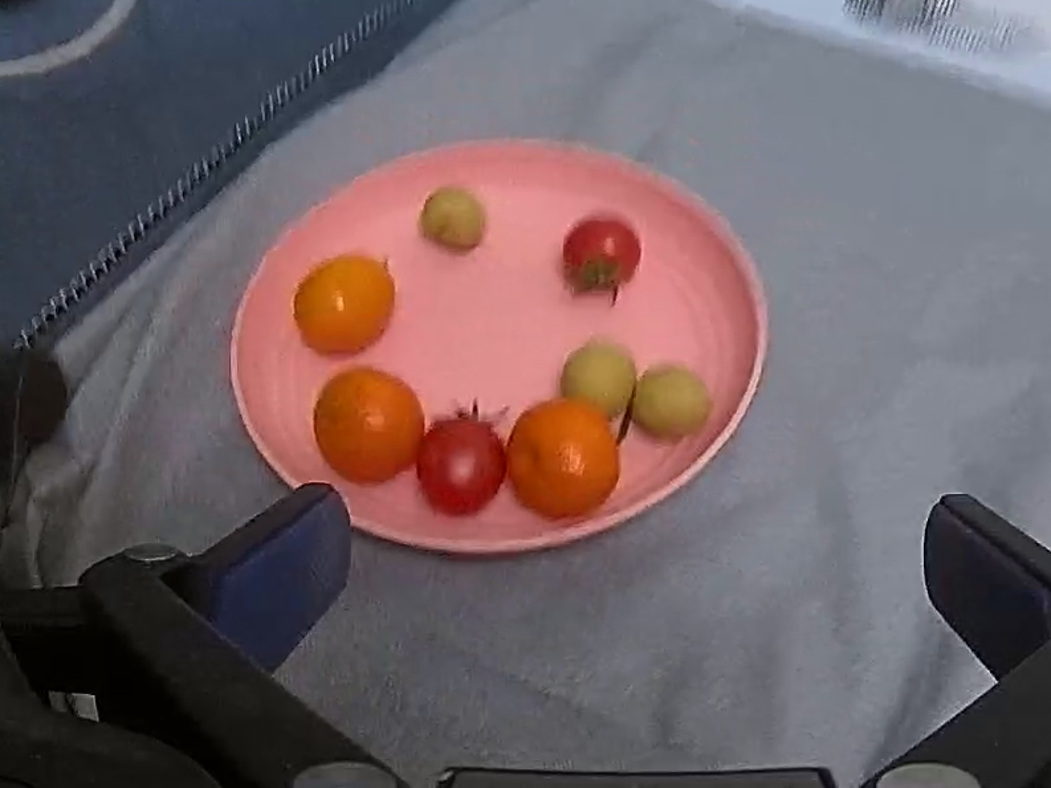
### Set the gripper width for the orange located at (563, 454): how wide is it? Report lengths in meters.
roughly 0.035 meters

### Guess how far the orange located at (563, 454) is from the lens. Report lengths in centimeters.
roughly 30.2 centimeters

